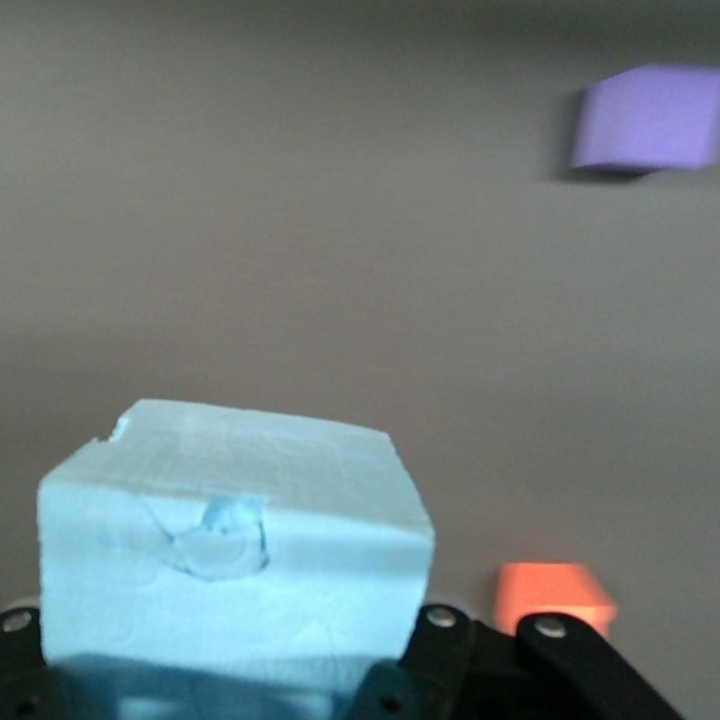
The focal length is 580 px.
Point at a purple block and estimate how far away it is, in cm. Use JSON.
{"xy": [651, 119], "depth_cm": 38.6}
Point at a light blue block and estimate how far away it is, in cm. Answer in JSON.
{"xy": [234, 555], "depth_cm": 8.5}
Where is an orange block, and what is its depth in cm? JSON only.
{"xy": [531, 588], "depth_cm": 50.9}
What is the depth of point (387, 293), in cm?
48.1
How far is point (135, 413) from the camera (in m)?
0.119
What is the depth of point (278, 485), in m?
0.091
